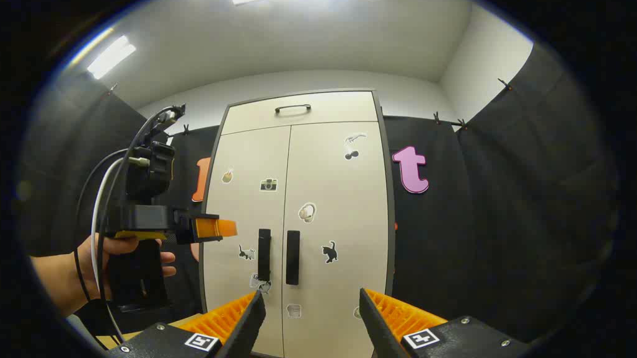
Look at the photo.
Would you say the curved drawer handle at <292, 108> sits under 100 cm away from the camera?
yes
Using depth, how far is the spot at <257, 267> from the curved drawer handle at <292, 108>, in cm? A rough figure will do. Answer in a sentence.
The spot at <257, 267> and the curved drawer handle at <292, 108> sit about 56 cm from each other.
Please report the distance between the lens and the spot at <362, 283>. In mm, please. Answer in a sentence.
In camera coordinates, the spot at <362, 283> has a depth of 392 mm.
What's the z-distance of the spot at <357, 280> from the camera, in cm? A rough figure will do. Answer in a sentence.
The spot at <357, 280> lies at roughly 40 cm from the camera.
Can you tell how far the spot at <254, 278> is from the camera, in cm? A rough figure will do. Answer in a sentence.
The camera sees the spot at <254, 278> at a depth of 43 cm.
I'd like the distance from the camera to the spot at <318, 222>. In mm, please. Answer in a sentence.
Measured from the camera, the spot at <318, 222> is 466 mm away.
